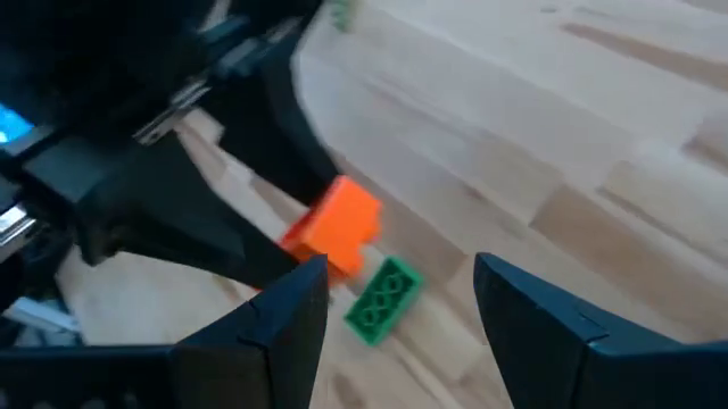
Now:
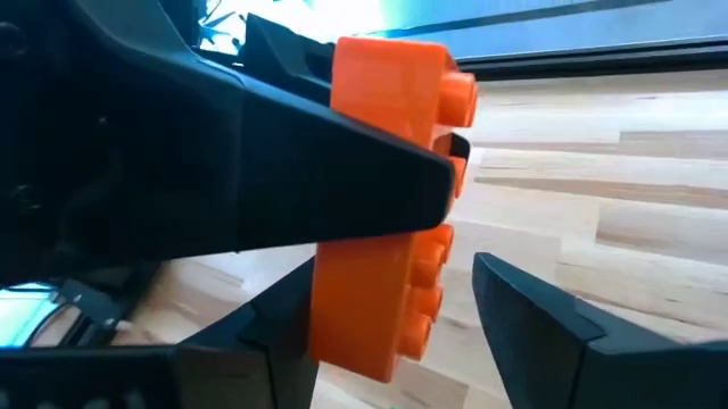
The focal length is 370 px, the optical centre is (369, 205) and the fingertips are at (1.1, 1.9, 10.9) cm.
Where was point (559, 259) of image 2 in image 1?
[626, 158]
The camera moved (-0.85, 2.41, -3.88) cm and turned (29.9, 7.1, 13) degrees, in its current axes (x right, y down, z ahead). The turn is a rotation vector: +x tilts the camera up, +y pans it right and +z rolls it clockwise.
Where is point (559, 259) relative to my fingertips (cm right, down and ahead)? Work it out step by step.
Match in image 1: (626, 158)
Lens distortion: small
With the camera's turn undone = (626, 158) rotated by (-29.9, -7.1, -13) degrees = (575, 302)
Disparity in y = 302 - 259 = 43 px
Pixels from centre = 302 - 205 = 97 px
Depth = (focal length * move down - pixels from centre * move ahead) / disparity = (370 * 2.41 - 97 * (-3.88)) / 43 = (891.7 - (-376.36)) / 43 = 1268.06 / 43 = 29.5 cm
Right of the camera = (x - centre x) * depth / focal length = (559 - 369) * 29.5 / 370 = 15.1 cm
Down from the camera = (y - centre y) * depth / focal length = (259 - 205) * 29.5 / 370 = 4.3 cm
Offset = (right, down, depth) - fingertips = (15.1, 4.3, 29.5) - (1.1, 1.9, 10.9) = (14.0, 2.4, 18.6) cm
Between the fingers? no
